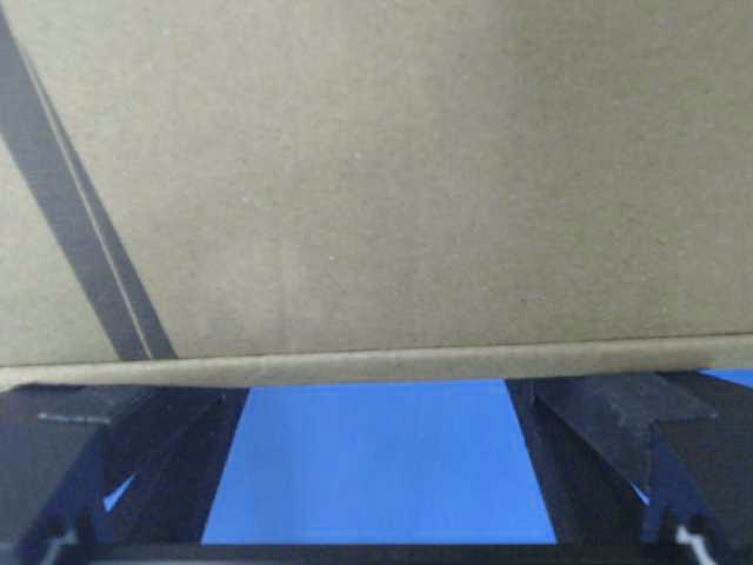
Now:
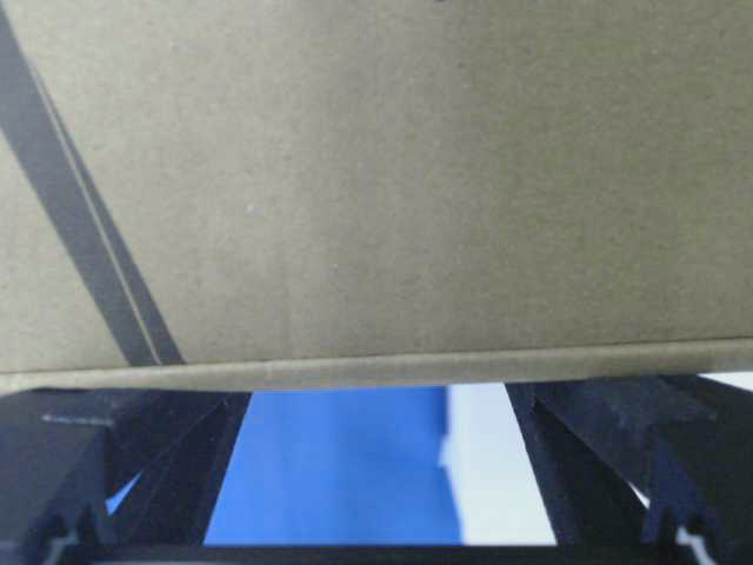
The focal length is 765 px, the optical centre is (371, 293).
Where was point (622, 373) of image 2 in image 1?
moved
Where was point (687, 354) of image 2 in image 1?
moved
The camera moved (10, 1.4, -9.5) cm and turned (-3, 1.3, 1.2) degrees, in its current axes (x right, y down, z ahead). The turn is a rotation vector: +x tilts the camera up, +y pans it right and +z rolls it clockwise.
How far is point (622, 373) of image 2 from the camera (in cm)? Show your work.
Same point in image 1: it moved, so can't triangulate
Depth ≈ 10.5 cm
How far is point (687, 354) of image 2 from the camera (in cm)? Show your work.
Same point in image 1: it moved, so can't triangulate
Depth ≈ 10.3 cm
